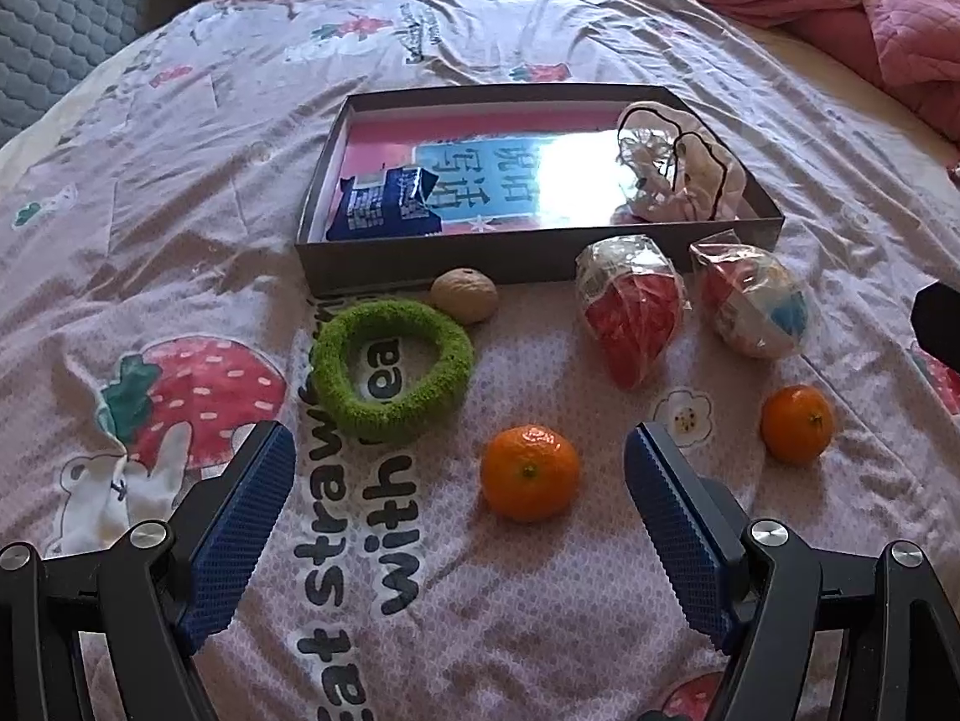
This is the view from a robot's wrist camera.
What's farther from the viewpoint: the shallow box or the bed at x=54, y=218?
Answer: bed
What width must the gripper clear to close on the walnut, in cm? A rough figure will do.
Answer: 3
How far would I have to move to get from the bed to the shallow box at x=539, y=253 in a straight line, in cm? A rough figure will do.
Answer: 41
Where along the depth axis is the walnut, counting from the camera, in cm? A rough figure will do.
Answer: 26
